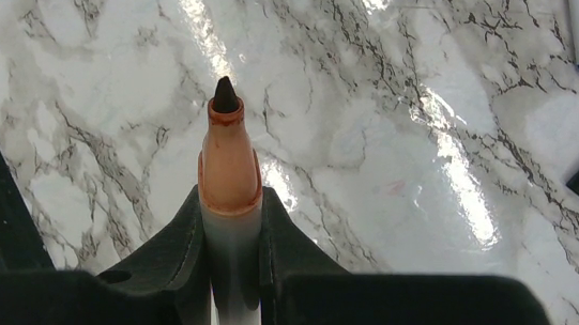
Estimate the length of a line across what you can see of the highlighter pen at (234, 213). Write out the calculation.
Real size ~ 1.4 cm
Edges: (201, 213), (260, 213)
Apparent size = 260 - 201 = 59 px
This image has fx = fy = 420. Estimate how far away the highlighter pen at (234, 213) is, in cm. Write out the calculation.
Distance = focal length * real size / apparent size = 420 * 1.4 / 59 = 10.0 cm
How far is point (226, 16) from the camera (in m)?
0.244
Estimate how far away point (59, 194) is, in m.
0.292
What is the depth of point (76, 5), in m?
0.267
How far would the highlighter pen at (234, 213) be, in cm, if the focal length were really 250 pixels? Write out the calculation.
Distance = focal length * real size / apparent size = 250 * 1.4 / 59 = 5.9 cm
